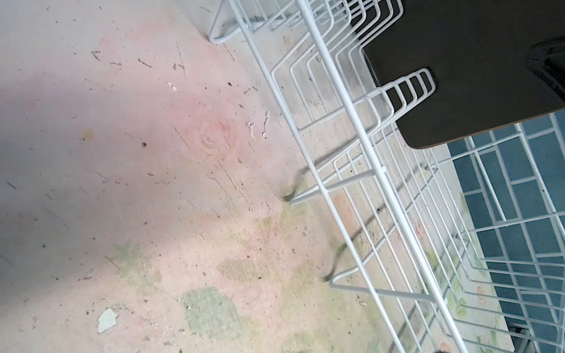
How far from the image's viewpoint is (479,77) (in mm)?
265

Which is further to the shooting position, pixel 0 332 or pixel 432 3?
pixel 432 3

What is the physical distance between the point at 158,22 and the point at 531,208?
590mm

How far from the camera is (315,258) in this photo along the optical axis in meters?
0.272

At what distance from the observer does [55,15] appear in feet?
0.649

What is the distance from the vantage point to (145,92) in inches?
8.64

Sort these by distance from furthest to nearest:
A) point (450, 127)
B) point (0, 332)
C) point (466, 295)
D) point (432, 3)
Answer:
point (466, 295)
point (450, 127)
point (432, 3)
point (0, 332)

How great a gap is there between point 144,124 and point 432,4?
26.2cm

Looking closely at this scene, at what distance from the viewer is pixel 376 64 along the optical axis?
355 mm

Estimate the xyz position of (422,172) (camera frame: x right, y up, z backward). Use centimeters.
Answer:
(19.7, 0.2, -41.8)

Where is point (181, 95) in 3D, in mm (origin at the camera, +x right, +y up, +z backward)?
(-79, 58, -235)

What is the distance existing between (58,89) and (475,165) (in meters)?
0.605

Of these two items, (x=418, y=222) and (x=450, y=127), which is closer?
(x=450, y=127)

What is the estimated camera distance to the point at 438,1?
0.267 metres

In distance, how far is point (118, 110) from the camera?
0.671 feet

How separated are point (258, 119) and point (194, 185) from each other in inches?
3.44

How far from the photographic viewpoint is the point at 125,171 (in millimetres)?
196

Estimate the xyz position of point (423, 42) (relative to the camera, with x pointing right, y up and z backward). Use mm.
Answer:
(137, 120, -294)

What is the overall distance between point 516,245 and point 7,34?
687 mm

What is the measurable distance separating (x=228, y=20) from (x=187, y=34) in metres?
0.049

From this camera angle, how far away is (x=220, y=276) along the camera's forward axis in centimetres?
21.5

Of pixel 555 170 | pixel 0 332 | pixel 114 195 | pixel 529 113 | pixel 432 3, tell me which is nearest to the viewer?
pixel 0 332
